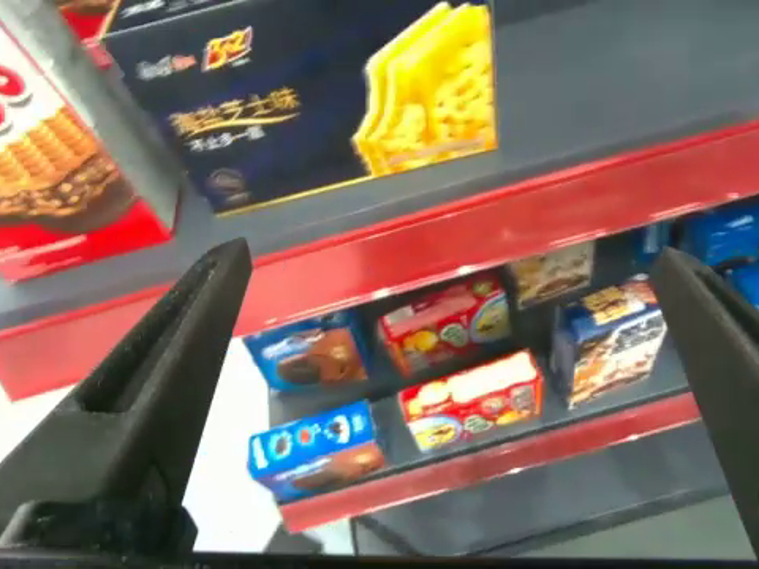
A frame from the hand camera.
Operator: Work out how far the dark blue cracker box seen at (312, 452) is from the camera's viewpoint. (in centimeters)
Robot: 53.4 cm.
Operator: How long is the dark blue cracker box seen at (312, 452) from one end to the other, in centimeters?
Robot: 13.2 cm.
